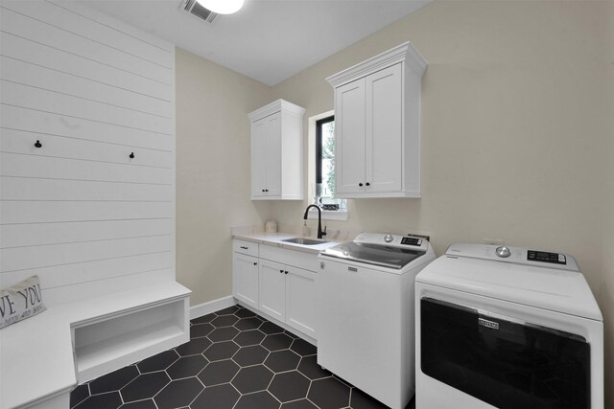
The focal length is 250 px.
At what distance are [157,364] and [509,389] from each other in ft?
7.57

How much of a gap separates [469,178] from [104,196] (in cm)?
302

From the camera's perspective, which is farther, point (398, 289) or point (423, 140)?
point (423, 140)

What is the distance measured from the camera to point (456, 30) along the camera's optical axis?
1913mm

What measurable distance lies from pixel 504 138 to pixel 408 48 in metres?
0.92

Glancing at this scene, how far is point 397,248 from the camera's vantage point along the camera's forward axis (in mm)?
1969

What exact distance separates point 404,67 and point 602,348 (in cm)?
183

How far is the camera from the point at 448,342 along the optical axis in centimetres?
126

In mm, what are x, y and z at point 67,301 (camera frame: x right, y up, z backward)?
(-1943, -787, -2025)

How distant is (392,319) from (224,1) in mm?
2469

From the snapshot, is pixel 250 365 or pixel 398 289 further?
pixel 250 365

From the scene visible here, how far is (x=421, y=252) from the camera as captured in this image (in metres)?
1.82

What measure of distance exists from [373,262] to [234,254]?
203 cm

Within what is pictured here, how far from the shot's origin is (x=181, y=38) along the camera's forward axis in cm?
256

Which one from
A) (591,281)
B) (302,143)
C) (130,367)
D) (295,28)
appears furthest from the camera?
(302,143)

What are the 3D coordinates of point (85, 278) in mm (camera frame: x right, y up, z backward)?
(-1873, -626, -2113)

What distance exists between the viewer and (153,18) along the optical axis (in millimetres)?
2277

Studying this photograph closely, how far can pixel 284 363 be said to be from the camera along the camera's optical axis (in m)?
1.99

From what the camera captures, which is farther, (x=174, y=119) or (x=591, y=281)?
(x=174, y=119)

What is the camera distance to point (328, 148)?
299 cm

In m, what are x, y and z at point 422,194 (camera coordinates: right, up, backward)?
(0.96, 0.08, -2.07)

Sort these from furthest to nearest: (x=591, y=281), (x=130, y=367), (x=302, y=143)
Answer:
(x=302, y=143)
(x=130, y=367)
(x=591, y=281)

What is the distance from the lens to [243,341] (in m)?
2.30
